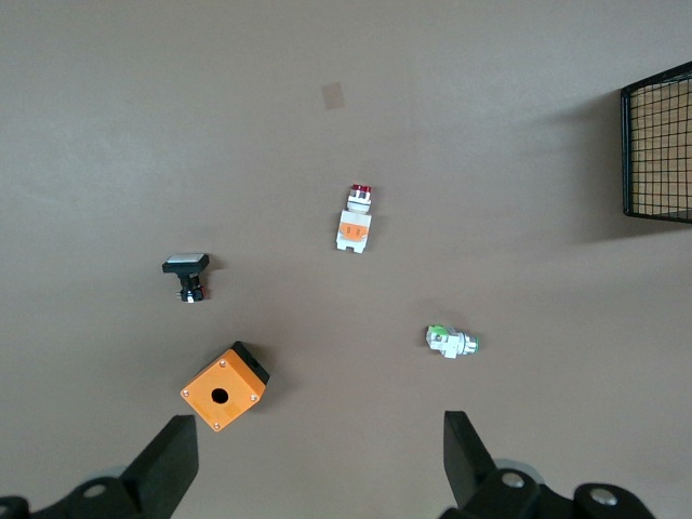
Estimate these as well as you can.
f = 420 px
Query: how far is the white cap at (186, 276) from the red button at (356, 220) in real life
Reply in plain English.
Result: Measured point to point, the red button at (356, 220) and the white cap at (186, 276) are 22.8 centimeters apart.
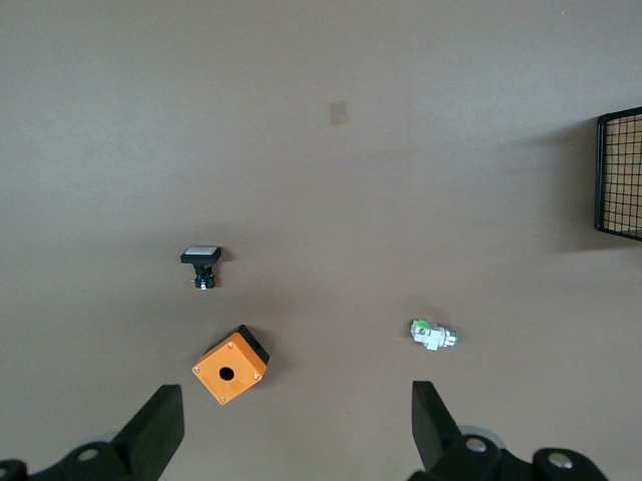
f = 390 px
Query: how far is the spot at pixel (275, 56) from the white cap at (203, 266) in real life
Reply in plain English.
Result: Measured point to point, the white cap at (203, 266) and the spot at pixel (275, 56) are 30.8 centimeters apart.
